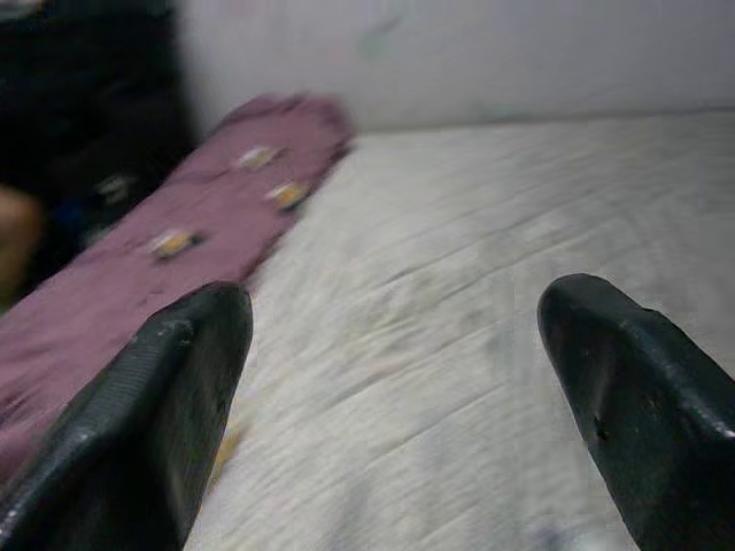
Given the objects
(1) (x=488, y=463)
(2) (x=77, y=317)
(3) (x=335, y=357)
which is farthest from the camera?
(2) (x=77, y=317)

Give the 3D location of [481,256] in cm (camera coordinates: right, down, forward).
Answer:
(19.1, -3.5, 80.0)

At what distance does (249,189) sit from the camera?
1.139 meters

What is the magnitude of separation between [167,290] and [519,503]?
658 mm

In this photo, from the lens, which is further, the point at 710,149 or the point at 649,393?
the point at 710,149

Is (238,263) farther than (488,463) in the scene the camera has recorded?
Yes

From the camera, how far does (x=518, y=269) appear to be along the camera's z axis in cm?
75.3

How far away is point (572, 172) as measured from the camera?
102.0cm

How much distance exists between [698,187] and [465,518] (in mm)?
820

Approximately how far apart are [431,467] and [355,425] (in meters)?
0.104

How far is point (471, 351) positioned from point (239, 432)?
1.011ft

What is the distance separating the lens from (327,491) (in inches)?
18.84

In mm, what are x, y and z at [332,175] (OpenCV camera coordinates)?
(-99, -266, 1218)

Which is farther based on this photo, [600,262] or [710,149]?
[710,149]

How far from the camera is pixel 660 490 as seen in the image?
6.4 cm

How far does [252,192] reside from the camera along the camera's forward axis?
3.693 feet

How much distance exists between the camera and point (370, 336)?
0.669 meters

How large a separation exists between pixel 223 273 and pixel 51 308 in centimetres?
33.1

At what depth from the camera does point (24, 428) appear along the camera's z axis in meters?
0.548

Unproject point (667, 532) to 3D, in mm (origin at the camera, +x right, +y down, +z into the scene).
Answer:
(41, 35, 64)

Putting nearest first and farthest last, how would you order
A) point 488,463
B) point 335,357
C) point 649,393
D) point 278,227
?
point 649,393, point 488,463, point 335,357, point 278,227

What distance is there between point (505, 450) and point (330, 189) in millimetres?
800

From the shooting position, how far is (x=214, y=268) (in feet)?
2.826
